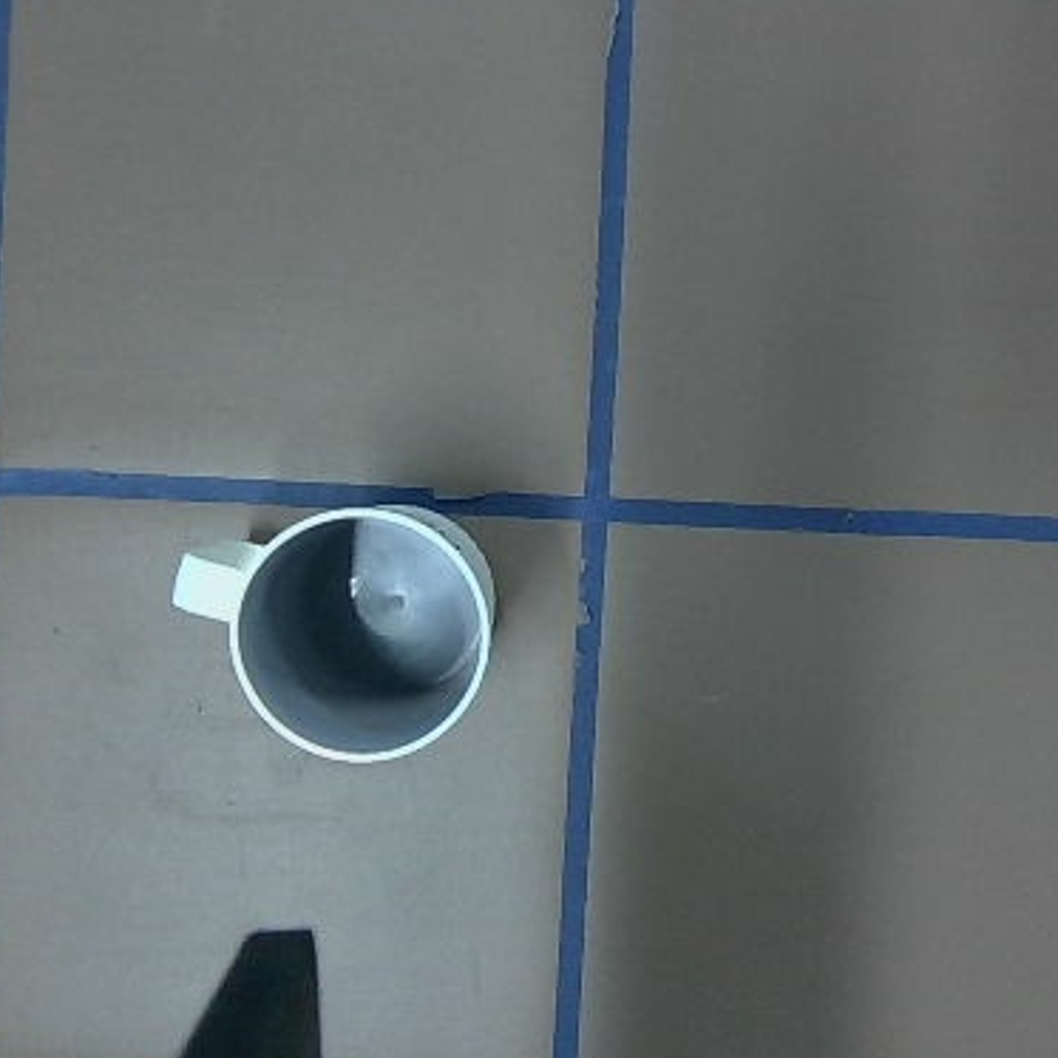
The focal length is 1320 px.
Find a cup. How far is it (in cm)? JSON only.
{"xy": [355, 616], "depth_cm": 52.1}
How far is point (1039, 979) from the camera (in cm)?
53.5
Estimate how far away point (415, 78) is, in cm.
51.4
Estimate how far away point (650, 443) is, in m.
0.522
